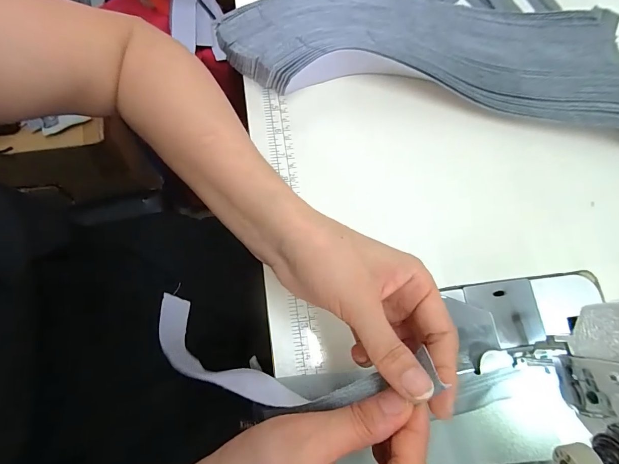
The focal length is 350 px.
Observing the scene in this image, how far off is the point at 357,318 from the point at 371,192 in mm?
185

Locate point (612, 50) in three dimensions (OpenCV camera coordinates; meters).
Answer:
(0.302, -0.181, 0.365)

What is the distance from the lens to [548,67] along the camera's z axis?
0.360 metres

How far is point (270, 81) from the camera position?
1.106ft

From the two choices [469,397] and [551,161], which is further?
[551,161]

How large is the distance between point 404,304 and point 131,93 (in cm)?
24.1

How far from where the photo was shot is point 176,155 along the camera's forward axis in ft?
0.844

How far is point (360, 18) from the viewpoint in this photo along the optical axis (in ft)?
1.128

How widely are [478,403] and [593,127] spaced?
11.30 inches

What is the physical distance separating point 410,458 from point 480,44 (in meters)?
0.371

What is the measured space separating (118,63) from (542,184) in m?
0.386

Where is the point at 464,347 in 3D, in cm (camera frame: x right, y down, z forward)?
(12.6, 9.5, 29.0)

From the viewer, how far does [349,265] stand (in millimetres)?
197

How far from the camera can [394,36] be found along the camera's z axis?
341mm

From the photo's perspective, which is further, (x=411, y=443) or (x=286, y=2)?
(x=286, y=2)

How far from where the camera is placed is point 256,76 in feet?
1.134

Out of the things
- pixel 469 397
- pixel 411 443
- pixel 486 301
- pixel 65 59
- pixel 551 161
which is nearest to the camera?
pixel 411 443

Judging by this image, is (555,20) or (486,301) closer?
(486,301)

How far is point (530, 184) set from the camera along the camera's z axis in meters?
0.351

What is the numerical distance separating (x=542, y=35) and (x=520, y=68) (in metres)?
0.047

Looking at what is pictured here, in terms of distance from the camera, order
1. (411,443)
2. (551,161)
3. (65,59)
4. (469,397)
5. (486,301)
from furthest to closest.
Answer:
(551,161) > (486,301) > (469,397) > (65,59) > (411,443)

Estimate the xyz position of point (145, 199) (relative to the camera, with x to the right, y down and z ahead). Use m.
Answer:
(-0.292, -0.056, 0.610)

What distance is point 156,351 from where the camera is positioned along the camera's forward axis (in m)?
0.353
